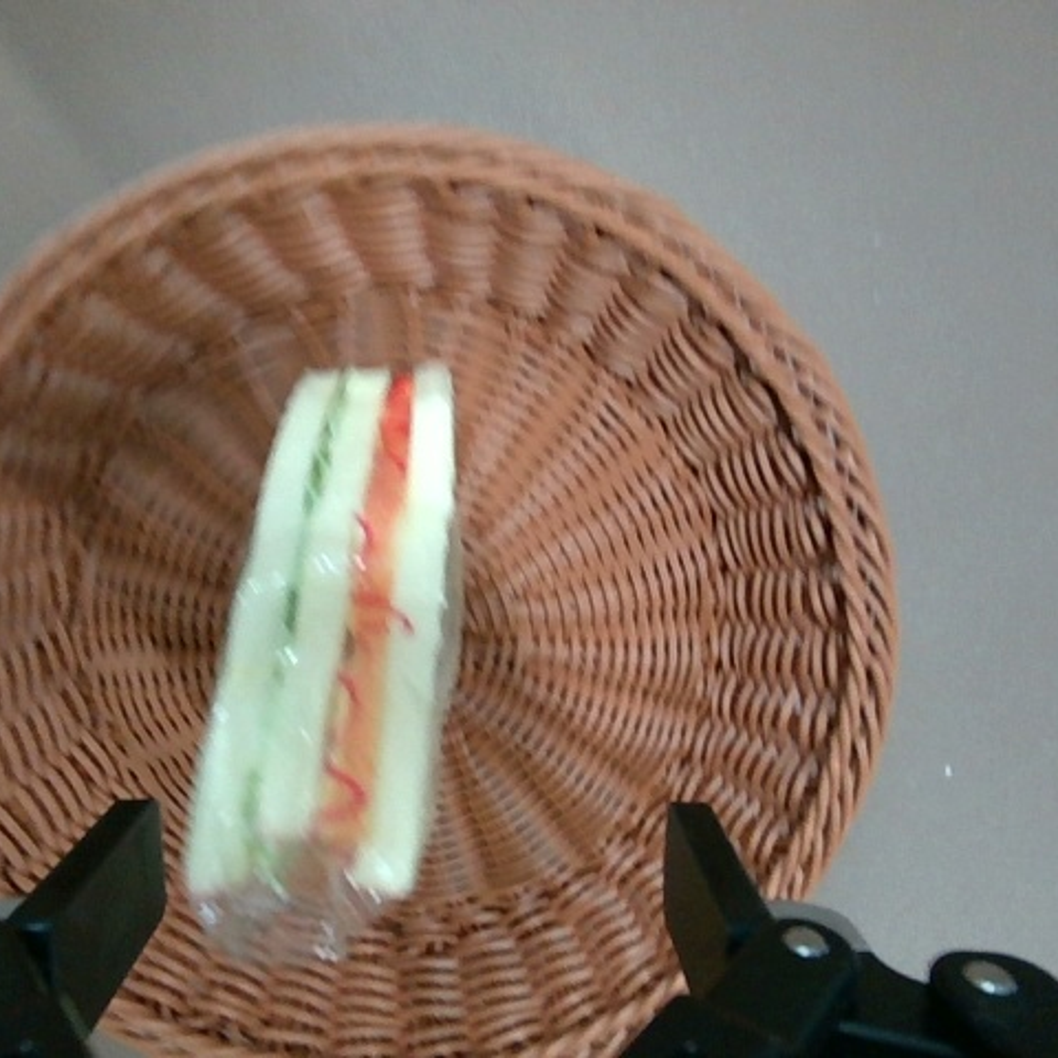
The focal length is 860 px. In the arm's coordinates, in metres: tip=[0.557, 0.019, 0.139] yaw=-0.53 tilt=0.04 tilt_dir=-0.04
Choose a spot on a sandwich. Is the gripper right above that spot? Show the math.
Sandwich: pixel (336, 662)
Spot straight below the gripper: (424, 758)
Offset right in the image ≈ -0.021 m
Offset up in the image ≈ 0.019 m
Image right, in the arm's axes = (cos(yaw), sin(yaw)) = (cos(-0.53), sin(-0.53)) = (0.863, -0.506)
Image up, in the arm's axes = (-sin(yaw), cos(yaw)) = (0.506, 0.863)
Move = offset right * image right + offset up * image up = -0.021 * (0.863, -0.506) + 0.019 * (0.506, 0.863) = (-0.009, 0.027) m
Goal = tip + move = (0.557, 0.019) + (-0.009, 0.027) = (0.548, 0.046) m
Length of the move = sqrt((-0.009)^2 + 0.027^2) = 0.028 m
Lined up (within 0.02 m)? 0.028 >= 0.02, so no
